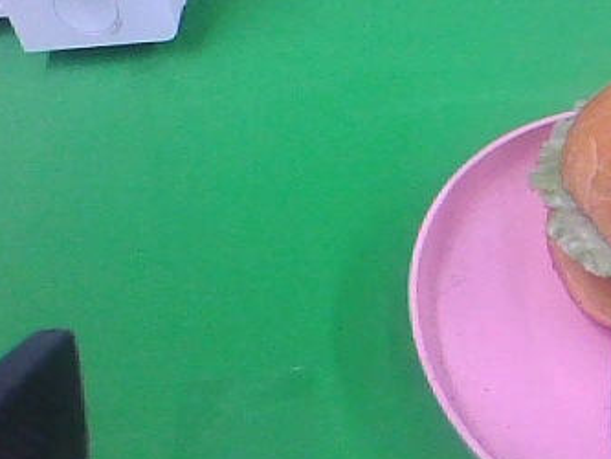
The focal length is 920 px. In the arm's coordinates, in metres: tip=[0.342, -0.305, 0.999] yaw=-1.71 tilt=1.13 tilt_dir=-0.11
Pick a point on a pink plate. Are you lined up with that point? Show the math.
Pink plate: at (499, 340)
Spot straight below the gripper: below the image
Gap right in the image ≈ 0.066 m
Gap up in the image ≈ 0.152 m
Image right, in the arm's axes = (cos(yaw), sin(yaw)) = (cos(-1.71), sin(-1.71)) = (-0.139, -0.990)
Image up, in the arm's axes = (-sin(yaw), cos(yaw)) = (0.990, -0.139)
Move = gap right * image right + gap up * image up = 0.066 * (-0.139, -0.990) + 0.152 * (0.990, -0.139) = (0.141, -0.086) m
Goal = tip + move = (0.342, -0.305) + (0.141, -0.086) = (0.483, -0.391) m
Distance to move = sqrt(0.141^2 + (-0.086)^2) = 0.165 m
Lined up (within 0.02 m)? 0.165 >= 0.02, so no
